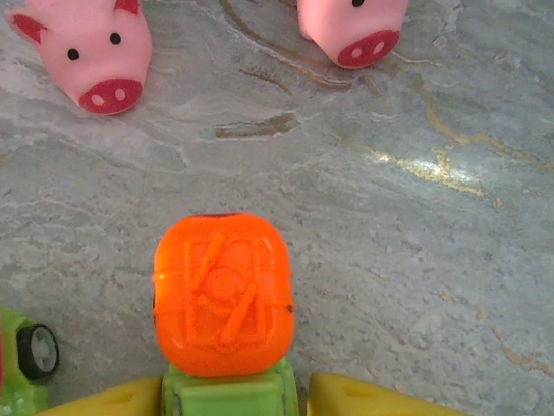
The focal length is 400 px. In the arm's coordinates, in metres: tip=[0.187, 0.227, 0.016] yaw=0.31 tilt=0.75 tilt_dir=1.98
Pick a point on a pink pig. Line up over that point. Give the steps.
Pink pig: at (356, 31)
Going straight down, the gripper lands at: (239, 393)
Offset right in the image ≈ 0.035 m
Offset up in the image ≈ 0.090 m
Image right, in the arm's axes = (cos(yaw), sin(yaw)) = (cos(0.31), sin(0.31)) = (0.952, 0.305)
Image up, in the arm's axes = (-sin(yaw), cos(yaw)) = (-0.305, 0.952)
Move = offset right * image right + offset up * image up = 0.035 * (0.952, 0.305) + 0.090 * (-0.305, 0.952) = (0.006, 0.096) m
New position = tip + move = (0.187, 0.227) + (0.006, 0.096) = (0.193, 0.323) m
Distance to move = sqrt(0.006^2 + 0.096^2) = 0.096 m
Lined up already (within 0.02 m)? 0.096 >= 0.02, so no
